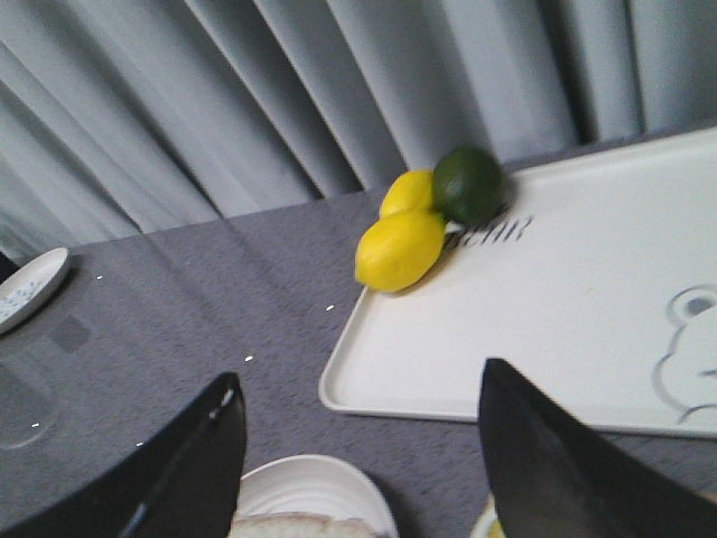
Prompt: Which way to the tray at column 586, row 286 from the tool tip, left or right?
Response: right

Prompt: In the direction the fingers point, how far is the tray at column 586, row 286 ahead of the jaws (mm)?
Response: approx. 273 mm

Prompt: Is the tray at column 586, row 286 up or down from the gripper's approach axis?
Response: down

